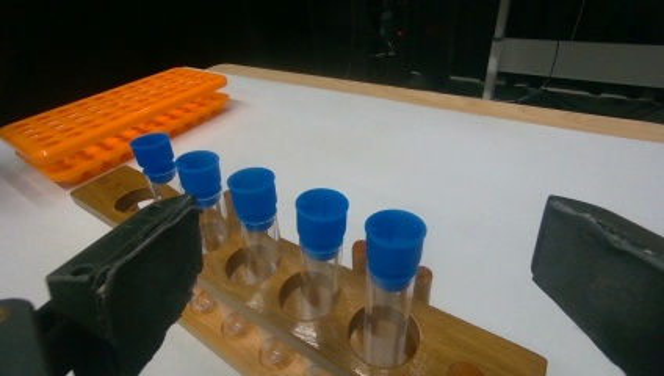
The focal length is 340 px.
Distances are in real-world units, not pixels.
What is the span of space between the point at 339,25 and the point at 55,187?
1413mm

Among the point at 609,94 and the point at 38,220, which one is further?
the point at 609,94

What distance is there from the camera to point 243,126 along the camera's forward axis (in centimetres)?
44.9

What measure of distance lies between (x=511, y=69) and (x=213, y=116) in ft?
5.037

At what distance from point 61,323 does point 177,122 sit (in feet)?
1.375

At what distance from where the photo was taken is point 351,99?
1.605 ft

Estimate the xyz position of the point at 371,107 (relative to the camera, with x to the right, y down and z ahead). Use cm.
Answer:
(5.5, -10.9, 46.3)

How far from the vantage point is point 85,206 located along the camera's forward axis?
0.615 ft

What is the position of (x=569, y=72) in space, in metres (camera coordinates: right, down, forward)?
(1.017, -0.490, 1.443)

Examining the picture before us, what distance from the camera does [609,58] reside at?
1.344 metres

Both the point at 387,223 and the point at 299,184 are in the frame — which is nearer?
the point at 387,223

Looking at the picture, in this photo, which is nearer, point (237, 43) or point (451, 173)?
point (451, 173)

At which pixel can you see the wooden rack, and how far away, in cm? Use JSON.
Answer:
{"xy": [470, 348], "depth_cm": 10.2}

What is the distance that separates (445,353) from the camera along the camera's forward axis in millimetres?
102

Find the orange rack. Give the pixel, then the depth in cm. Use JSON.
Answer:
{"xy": [118, 118], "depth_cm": 39.0}

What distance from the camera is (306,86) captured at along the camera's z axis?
1.803ft

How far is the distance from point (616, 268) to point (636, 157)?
346 mm

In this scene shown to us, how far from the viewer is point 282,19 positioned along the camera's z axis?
5.216 ft

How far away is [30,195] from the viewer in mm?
357
